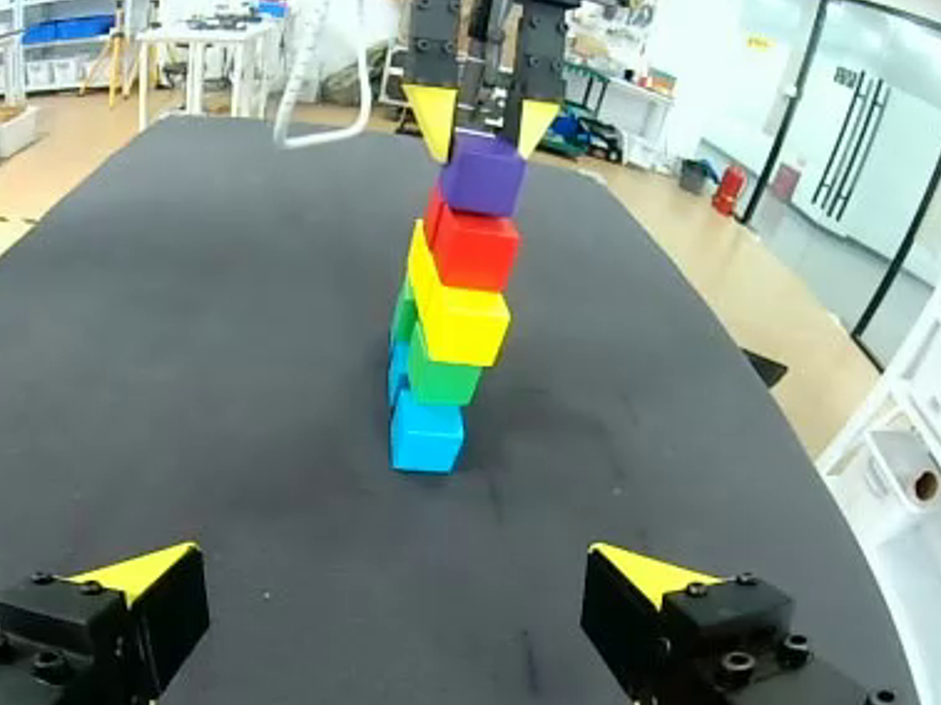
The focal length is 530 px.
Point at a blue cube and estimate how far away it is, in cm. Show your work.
Location: (429, 434)
Opposite edges: (391, 427), (463, 436)
Apparent span = √((463 - 391)² + (436 - 427)²) = 73 px
True span ≈ 3.5 cm
Depth = focal length · true span / apparent span = 530 · 3.5 / 73 = 25.4 cm
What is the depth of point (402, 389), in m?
0.270
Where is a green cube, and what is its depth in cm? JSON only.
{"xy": [439, 384], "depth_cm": 25.4}
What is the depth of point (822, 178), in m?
2.926
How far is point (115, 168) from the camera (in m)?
0.492
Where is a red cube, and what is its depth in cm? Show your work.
Location: (474, 247)
Opposite edges: (458, 288), (477, 216)
Apparent span = √((477 - 458)² + (288 - 216)²) = 74 px
True span ≈ 3.4 cm
Depth = focal length · true span / apparent span = 530 · 3.4 / 74 = 24.4 cm
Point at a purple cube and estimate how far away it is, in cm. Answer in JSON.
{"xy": [484, 175], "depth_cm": 22.2}
